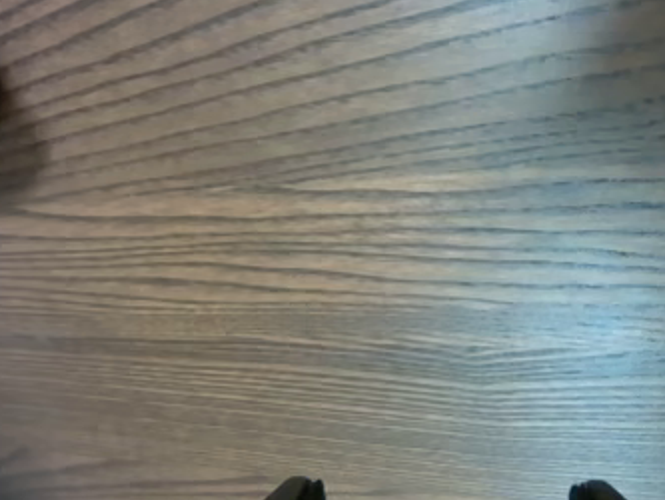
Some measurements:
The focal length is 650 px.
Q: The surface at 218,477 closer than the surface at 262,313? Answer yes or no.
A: No
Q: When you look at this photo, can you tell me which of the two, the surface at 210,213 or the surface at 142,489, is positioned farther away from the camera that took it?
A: The surface at 142,489
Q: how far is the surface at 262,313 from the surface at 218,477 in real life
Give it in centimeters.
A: Approximately 13.5 cm
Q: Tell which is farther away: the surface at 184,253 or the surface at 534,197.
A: The surface at 184,253
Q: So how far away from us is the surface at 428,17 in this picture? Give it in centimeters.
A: Approximately 18.9 cm
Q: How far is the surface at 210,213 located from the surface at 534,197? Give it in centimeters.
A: Approximately 12.8 cm
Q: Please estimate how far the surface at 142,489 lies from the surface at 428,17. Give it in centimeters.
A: Approximately 33.8 cm
